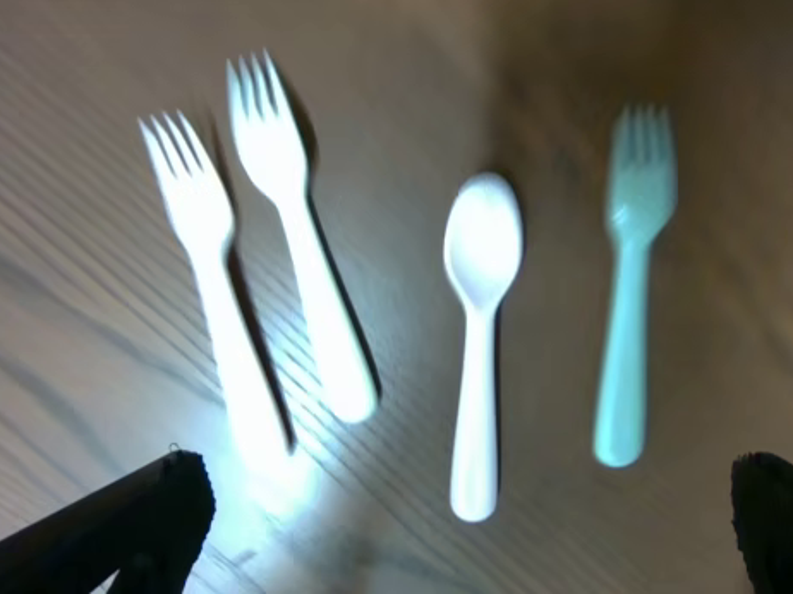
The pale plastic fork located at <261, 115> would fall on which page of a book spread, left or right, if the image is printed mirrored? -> Right
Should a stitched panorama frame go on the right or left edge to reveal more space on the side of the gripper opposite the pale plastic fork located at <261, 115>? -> Right
